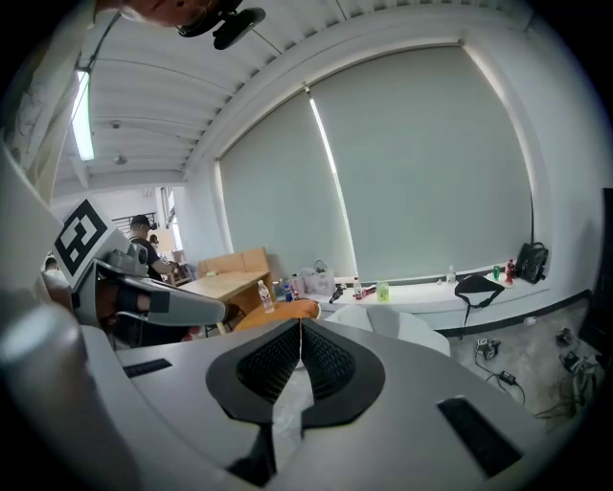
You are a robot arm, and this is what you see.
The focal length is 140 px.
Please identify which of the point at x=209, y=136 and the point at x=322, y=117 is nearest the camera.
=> the point at x=322, y=117
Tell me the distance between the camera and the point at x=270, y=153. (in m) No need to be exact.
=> 1.4m
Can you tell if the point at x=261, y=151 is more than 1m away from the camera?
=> yes
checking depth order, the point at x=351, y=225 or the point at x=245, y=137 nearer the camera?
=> the point at x=351, y=225
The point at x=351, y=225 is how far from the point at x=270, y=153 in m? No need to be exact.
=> 1.2m
